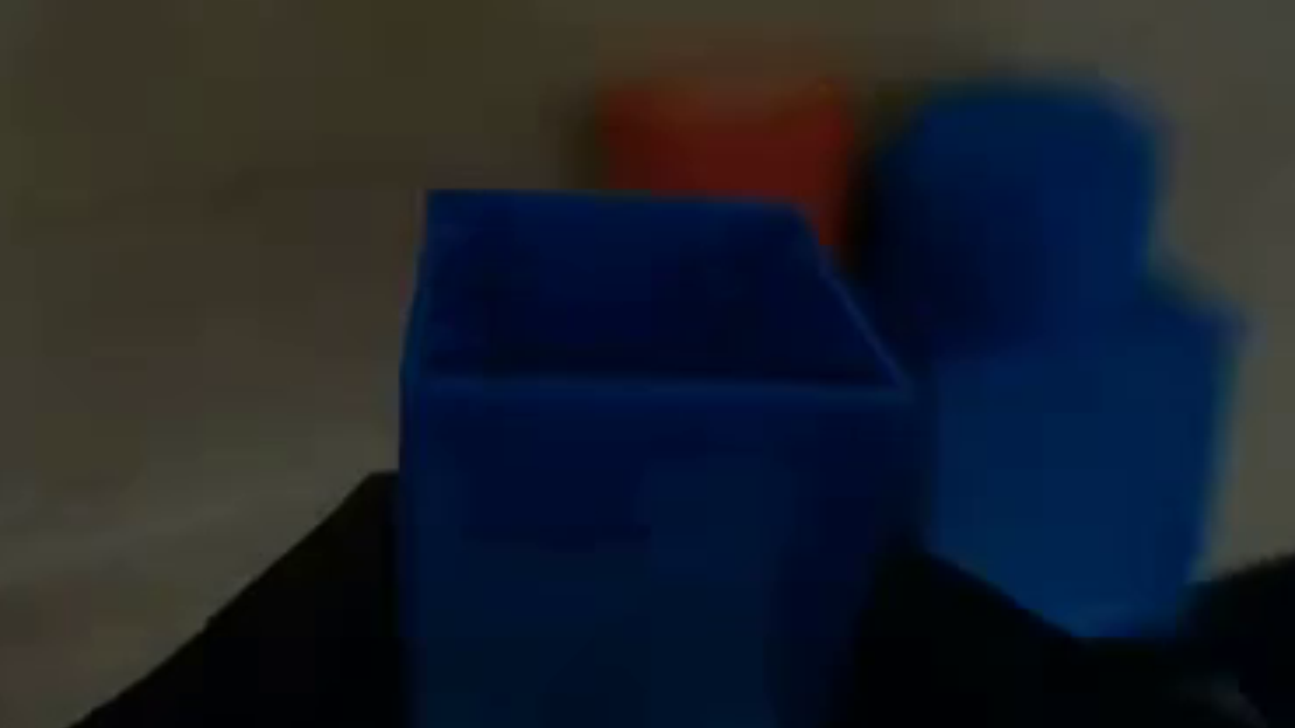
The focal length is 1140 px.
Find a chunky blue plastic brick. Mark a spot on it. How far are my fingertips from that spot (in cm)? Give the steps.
Where the fingertips would meet: at (597, 524), depth ≈ 11.0 cm
Chunky blue plastic brick: at (659, 477), depth ≈ 7.3 cm
Forward = object depth − fingertip depth = 7.3 − 11.0 = -3.7 cm
Right of the fingertips ≈ 0.1 cm
Down from the fingertips ≈ -0.9 cm
Total distance = √(forward² + right² + down²) = √((-3.7)² + 0.1² + (-0.9)²) = 3.8 cm
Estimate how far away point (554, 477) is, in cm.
7.3
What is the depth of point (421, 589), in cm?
7.7
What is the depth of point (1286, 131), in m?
0.14
